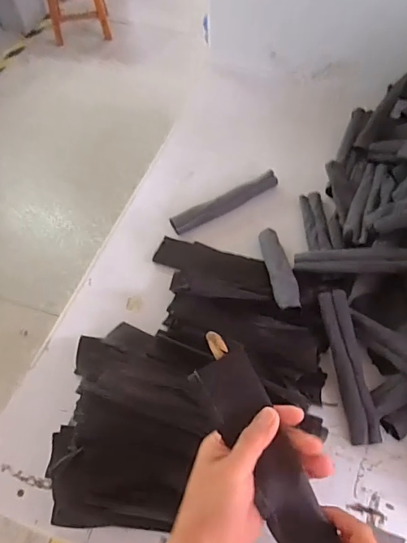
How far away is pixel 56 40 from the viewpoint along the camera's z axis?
2443mm

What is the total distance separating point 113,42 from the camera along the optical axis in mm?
2505

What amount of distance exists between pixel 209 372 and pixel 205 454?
0.066 metres

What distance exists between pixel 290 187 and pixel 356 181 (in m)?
0.104

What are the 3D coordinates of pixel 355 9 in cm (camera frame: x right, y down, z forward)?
(27.3, -46.8, 84.9)

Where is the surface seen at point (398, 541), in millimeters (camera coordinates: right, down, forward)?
(211, 293, 467)

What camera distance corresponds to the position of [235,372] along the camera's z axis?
1.240 feet

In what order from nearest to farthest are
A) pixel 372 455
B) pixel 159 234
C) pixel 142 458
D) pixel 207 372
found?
pixel 207 372, pixel 142 458, pixel 372 455, pixel 159 234

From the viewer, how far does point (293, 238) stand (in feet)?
2.249

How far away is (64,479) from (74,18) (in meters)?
2.552

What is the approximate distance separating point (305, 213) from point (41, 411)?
472mm

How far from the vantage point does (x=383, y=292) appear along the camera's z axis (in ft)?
1.923

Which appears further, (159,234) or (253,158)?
(253,158)

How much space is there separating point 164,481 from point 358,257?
375 mm

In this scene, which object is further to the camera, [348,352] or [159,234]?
[159,234]

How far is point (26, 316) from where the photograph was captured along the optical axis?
1.640m

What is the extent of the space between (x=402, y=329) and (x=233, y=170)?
0.394 m

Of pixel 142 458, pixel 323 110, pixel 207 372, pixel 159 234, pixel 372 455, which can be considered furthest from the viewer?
pixel 323 110

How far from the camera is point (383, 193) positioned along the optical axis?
0.673 m

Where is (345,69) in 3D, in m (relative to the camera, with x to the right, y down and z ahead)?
(0.269, -0.381, 0.888)

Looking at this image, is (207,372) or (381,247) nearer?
(207,372)

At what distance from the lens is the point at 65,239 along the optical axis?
1760 millimetres

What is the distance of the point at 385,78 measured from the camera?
0.876 meters
